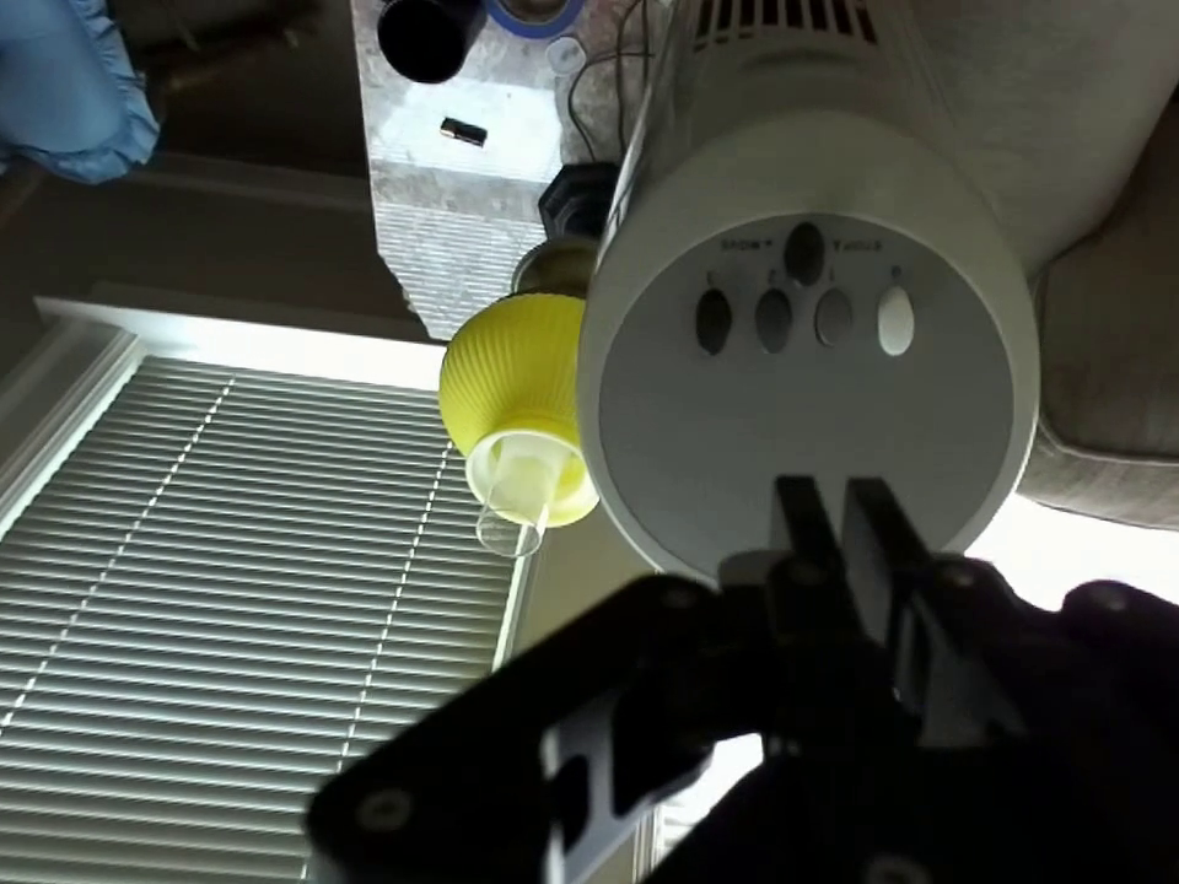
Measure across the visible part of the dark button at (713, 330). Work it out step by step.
True span ≈ 1.9 cm
Endpoints: (713, 289), (713, 354)
Span in pixels = 354 - 289 = 65 px
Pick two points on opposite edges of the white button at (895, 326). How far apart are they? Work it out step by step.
True span ≈ 2.0 cm
Endpoints: (895, 285), (895, 355)
Span in pixels = 355 - 285 = 70 px
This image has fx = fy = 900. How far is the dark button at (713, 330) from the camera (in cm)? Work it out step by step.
Distance = focal length · true span / span in pixels = 900 · 1.9 / 65 = 26.3 cm
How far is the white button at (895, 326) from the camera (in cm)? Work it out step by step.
Distance = focal length · true span / span in pixels = 900 · 2.0 / 70 = 25.7 cm
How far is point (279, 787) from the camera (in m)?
0.86
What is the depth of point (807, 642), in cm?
10.4
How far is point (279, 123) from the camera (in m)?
1.53
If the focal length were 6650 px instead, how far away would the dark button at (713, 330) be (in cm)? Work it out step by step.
Distance = focal length · true span / span in pixels = 6650 · 1.9 / 65 = 194.4 cm
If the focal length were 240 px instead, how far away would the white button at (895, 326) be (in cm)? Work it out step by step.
Distance = focal length · true span / span in pixels = 240 · 2.0 / 70 = 6.9 cm
